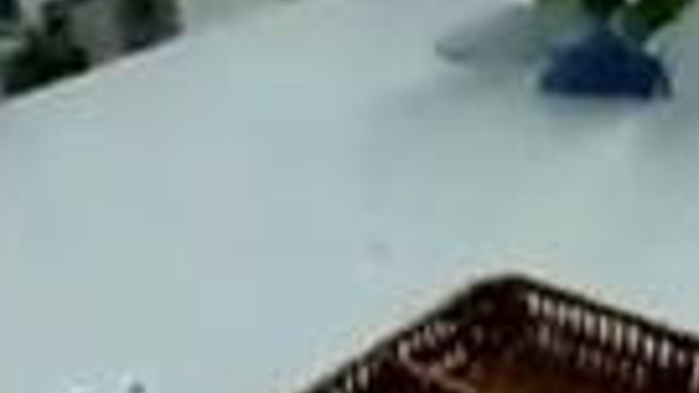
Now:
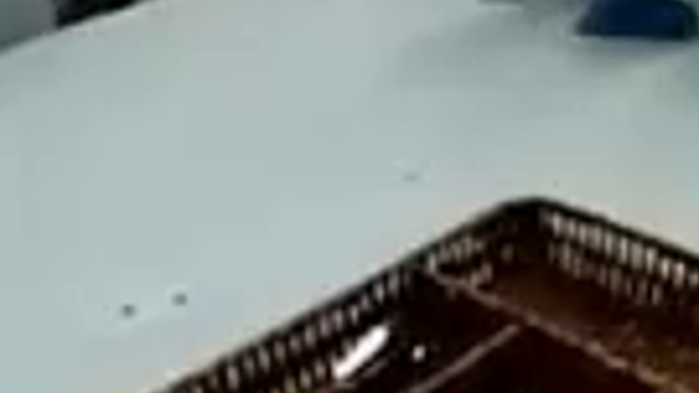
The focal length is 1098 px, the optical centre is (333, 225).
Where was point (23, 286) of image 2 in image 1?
out of view
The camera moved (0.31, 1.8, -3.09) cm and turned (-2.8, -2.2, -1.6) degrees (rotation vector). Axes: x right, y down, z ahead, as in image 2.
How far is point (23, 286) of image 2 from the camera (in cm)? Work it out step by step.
Match in image 1: out of view, so can't triangulate
Depth ~ 69.6 cm
